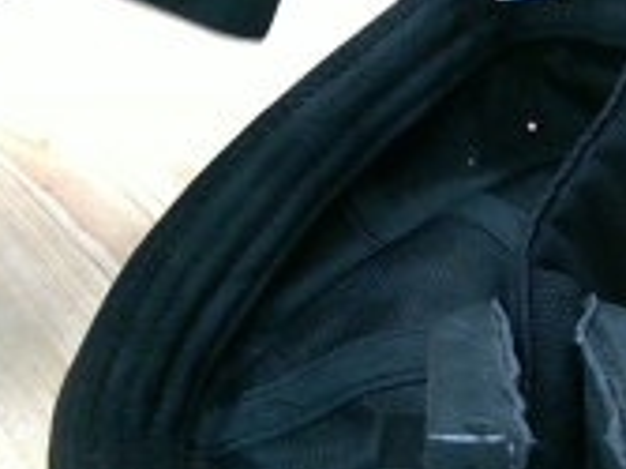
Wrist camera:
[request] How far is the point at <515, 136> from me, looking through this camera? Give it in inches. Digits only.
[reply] 8.8
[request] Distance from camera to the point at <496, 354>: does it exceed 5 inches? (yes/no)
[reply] No
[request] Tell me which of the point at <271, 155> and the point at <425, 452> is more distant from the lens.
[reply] point at <271, 155>
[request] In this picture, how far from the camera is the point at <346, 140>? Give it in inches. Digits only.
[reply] 8.5
